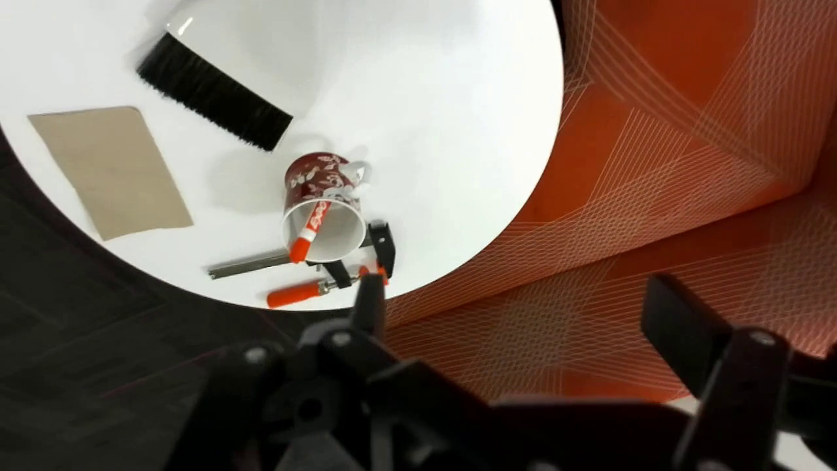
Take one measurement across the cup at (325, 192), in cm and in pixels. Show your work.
Real span ≈ 12.7 cm
Opposite edges: (320, 262), (329, 152)
Span in the image = √((329 − 320)² + (262 − 152)²) = 110 px
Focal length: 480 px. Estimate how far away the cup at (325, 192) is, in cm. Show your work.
Distance = focal length × real span / span in the image = 480 × 12.7 / 110 = 55.4 cm
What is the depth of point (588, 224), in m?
1.12
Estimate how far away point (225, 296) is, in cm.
69.2
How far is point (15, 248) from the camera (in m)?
1.48
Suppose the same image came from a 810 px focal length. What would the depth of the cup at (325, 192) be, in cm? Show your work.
Distance = focal length × real span / span in the image = 810 × 12.7 / 110 = 93.5 cm
